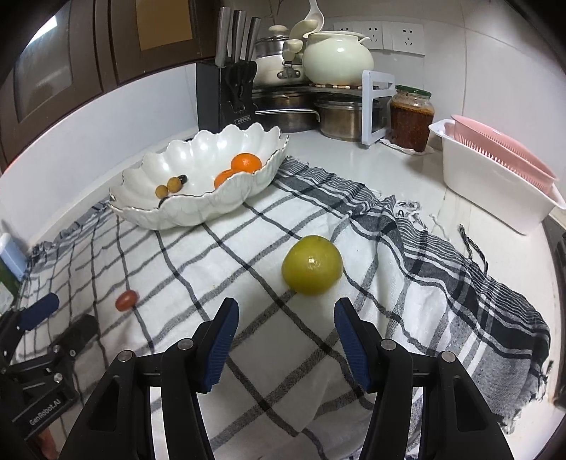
If the photo were cut along a vertical line running between the green fruit near (311,267) and the jar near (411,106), which piece would hold the green fruit near (311,267), the right or left one?
left

Of the right or left border of the picture, which does the jar sit away from?
left

To bring the camera into contact with one of the green fruit near (311,267) or the jar, which needs less travel?
the green fruit

